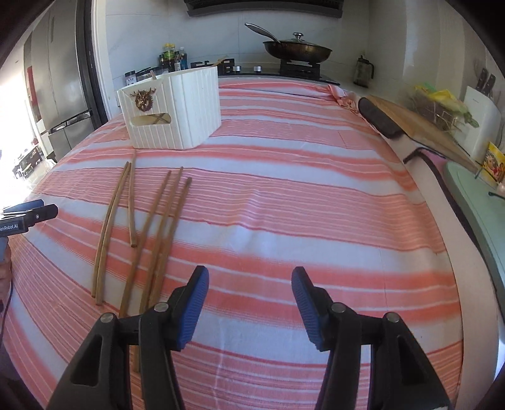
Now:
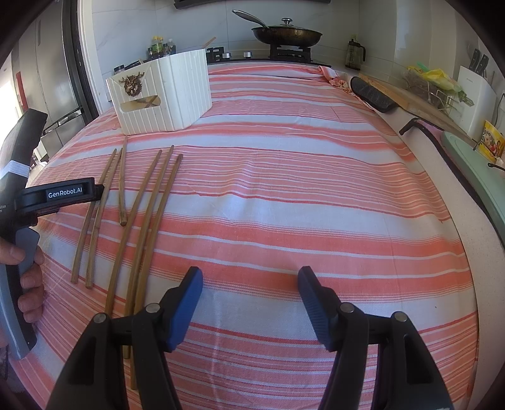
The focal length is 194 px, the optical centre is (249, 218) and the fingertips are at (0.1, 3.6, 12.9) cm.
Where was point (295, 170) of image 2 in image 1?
[300, 201]
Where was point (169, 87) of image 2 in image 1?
[180, 106]
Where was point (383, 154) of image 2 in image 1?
[385, 184]
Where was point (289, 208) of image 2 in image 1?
[292, 241]
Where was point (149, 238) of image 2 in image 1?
[160, 263]
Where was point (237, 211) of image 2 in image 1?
[242, 243]
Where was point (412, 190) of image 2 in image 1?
[410, 223]
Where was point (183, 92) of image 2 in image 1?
[194, 112]
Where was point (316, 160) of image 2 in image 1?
[320, 191]
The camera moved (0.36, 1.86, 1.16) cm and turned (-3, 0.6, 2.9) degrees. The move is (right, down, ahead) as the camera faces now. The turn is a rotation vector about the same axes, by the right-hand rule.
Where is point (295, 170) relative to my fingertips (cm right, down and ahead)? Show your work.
Match in image 1: (300, 201)
Lens distortion: too large to triangulate
Estimated depth ≈ 19.0 cm
Right of the camera ≈ 4.8 cm
Down from the camera ≈ -4.9 cm
From the fingertips = (right, down, depth) − fingertips = (4.8, -4.9, 19.0) − (0.1, 3.6, 12.9) = (4.7, -8.5, 6.1) cm
If I closed now, would that point be between the fingertips? no
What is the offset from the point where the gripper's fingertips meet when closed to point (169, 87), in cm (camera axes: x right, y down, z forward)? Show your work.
Match in image 1: (180, 106)
Lens distortion: too large to triangulate
Estimated depth ≈ 21.3 cm
Right of the camera ≈ -11.2 cm
Down from the camera ≈ -18.5 cm
From the fingertips = (right, down, depth) − fingertips = (-11.2, -18.5, 21.3) − (0.1, 3.6, 12.9) = (-11.3, -22.1, 8.4) cm
If I closed now, would that point be between the fingertips? no
